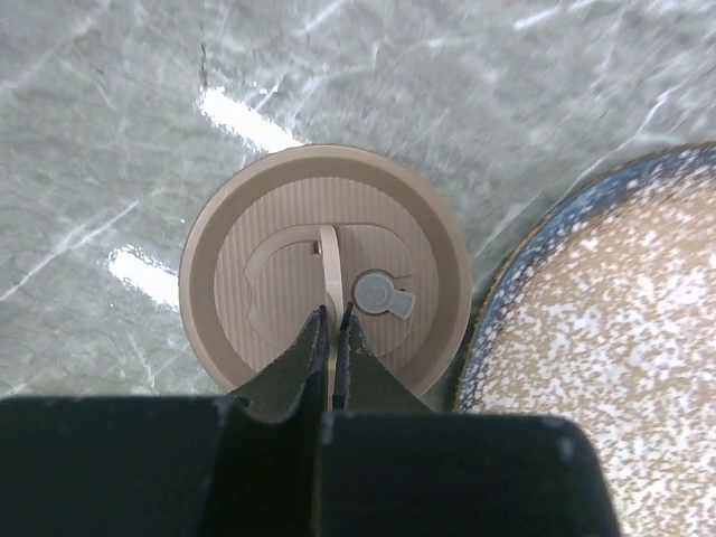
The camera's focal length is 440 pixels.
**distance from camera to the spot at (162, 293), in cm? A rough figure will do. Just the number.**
20

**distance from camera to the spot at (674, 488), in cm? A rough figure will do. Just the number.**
24

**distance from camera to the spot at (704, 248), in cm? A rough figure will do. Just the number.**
22

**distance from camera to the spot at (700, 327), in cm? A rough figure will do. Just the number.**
23

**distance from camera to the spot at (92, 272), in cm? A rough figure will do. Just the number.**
20

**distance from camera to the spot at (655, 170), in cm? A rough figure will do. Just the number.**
20

